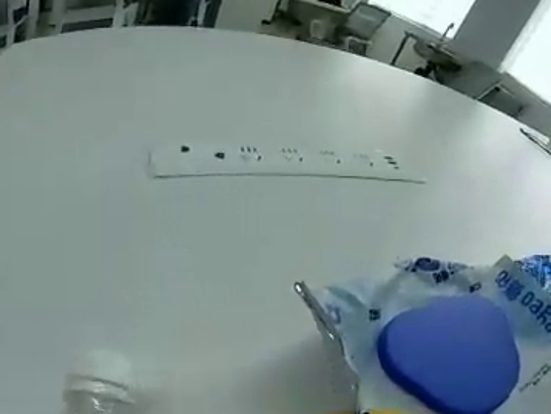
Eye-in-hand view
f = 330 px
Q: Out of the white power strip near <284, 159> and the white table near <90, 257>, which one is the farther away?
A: The white power strip.
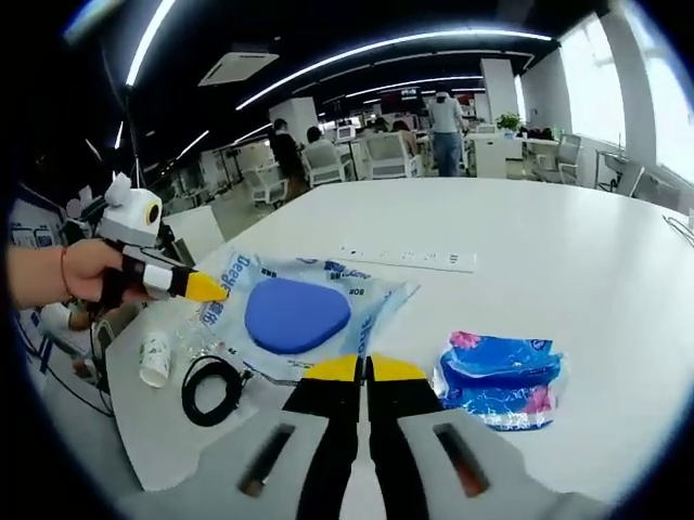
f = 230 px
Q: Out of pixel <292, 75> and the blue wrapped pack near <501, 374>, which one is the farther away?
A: Pixel <292, 75>.
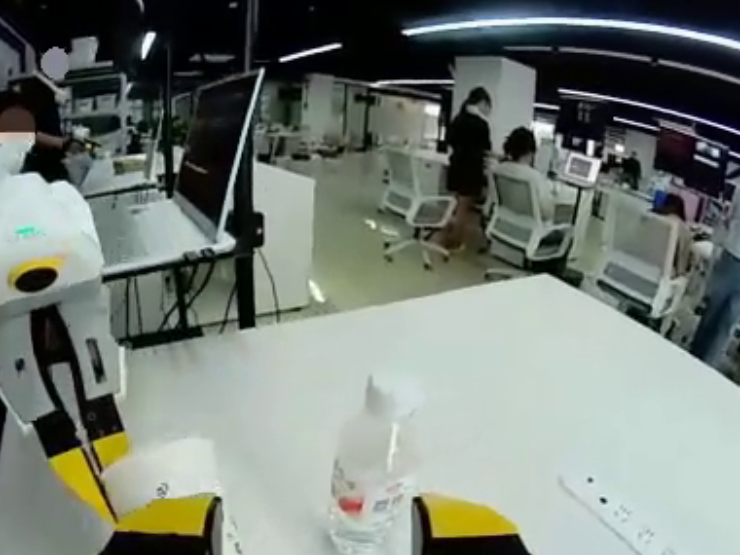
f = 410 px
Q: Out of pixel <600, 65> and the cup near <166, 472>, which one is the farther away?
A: Pixel <600, 65>.
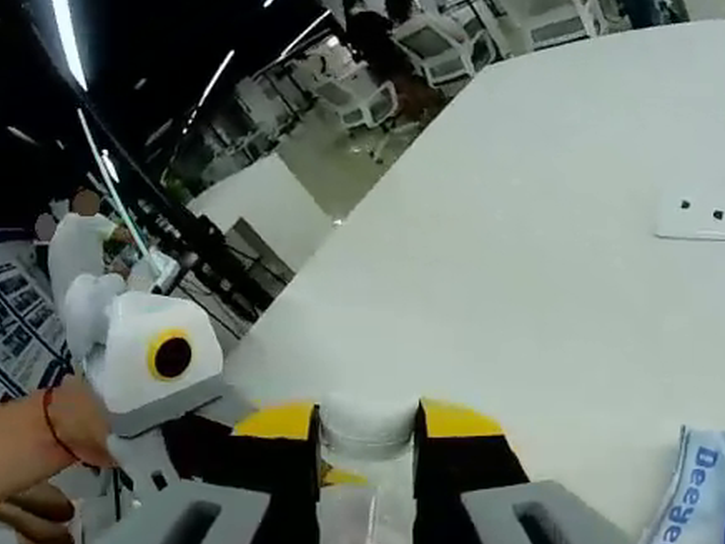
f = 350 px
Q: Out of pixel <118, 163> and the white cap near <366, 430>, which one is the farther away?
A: Pixel <118, 163>.
